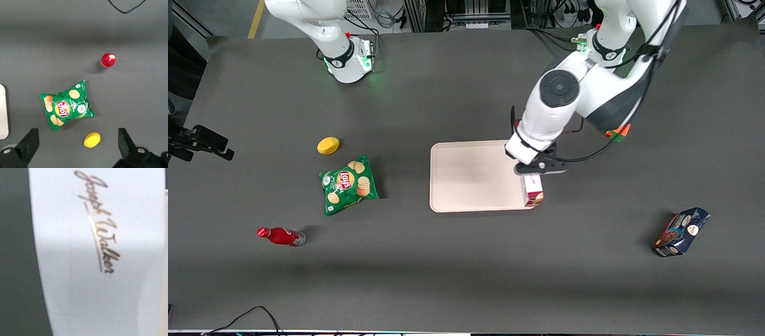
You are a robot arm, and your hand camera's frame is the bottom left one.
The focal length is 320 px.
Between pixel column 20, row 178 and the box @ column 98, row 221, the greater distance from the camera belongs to pixel column 20, row 178.
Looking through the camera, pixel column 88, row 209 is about 10.1 cm away.
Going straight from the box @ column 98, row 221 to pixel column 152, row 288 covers 3.0 cm.
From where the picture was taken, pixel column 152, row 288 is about 10.7 cm away.
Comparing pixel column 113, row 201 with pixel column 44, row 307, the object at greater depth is pixel column 44, row 307.
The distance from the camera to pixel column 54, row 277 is 10.7 cm.
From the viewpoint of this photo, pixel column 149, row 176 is 9.8 cm away.
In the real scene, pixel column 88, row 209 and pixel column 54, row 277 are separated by 2.5 cm, point to point.
